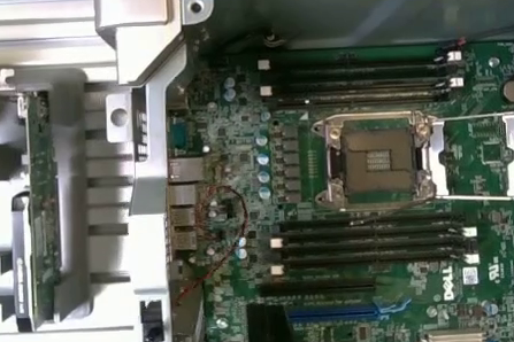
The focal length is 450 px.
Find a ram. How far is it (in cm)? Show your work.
Position in the image: (38, 197)
Edges: (38, 91), (47, 318)
Size in the image = sqrt((47 - 38)^2 + (318 - 91)^2) = 227 px
Actual size: about 16.1 cm
Distance from the camera = focal length * actual size / size in the image = 450 * 16.1 / 227 = 31.9 cm
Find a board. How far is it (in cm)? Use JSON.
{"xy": [230, 154], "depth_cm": 36.1}
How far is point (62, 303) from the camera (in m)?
0.342
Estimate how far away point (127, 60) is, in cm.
21.5
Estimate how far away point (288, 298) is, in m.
0.356
